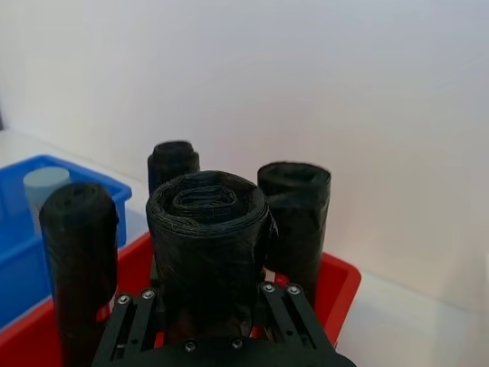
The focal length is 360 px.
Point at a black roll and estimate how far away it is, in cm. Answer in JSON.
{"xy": [79, 219], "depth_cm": 18.7}
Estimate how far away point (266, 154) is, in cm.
41.8
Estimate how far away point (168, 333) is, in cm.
14.1
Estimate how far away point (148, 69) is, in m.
0.490
